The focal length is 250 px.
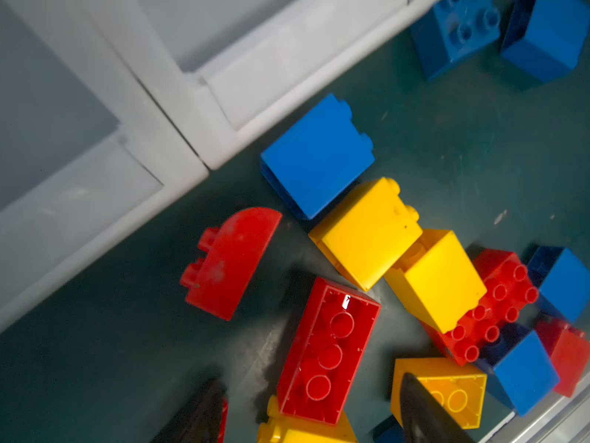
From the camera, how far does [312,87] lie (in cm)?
9.6

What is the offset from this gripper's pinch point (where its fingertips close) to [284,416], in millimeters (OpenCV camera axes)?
(-10, 36, 30)

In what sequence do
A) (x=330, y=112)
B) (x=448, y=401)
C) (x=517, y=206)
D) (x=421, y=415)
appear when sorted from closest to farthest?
(x=421, y=415), (x=330, y=112), (x=448, y=401), (x=517, y=206)

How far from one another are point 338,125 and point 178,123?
0.062 m

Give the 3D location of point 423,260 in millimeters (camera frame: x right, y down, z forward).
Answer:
(63, 18, 117)

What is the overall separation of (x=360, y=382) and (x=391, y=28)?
17.2 cm

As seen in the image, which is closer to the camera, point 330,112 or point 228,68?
point 228,68

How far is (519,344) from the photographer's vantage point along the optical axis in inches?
5.12

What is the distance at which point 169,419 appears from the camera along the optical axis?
0.436 feet

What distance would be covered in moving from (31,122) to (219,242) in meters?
0.096

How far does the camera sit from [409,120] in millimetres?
142

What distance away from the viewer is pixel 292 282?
13.8 cm

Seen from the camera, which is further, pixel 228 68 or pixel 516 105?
pixel 516 105

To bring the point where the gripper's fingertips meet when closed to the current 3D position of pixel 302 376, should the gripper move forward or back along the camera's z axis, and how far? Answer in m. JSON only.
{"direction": "forward", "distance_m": 0.032}

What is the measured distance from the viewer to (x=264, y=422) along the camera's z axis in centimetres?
14.1

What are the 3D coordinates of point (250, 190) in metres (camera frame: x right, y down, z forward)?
(-0.023, -0.014, 0.131)

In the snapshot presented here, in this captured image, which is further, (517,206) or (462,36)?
(517,206)

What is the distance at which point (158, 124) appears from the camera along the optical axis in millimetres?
73

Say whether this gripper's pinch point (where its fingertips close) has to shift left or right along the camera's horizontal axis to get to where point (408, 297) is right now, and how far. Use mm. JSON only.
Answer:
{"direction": "right", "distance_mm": 57}

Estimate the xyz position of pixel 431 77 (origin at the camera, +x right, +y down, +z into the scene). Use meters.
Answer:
(0.076, -0.074, 0.137)

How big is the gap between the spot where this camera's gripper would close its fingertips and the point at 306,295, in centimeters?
5.1

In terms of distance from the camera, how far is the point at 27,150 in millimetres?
115

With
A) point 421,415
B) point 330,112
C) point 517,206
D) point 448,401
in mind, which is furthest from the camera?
point 517,206

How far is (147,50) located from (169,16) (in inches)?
3.12

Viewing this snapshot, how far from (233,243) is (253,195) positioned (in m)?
0.037

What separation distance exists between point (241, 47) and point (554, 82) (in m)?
0.200

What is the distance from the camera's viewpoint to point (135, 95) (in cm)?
6.6
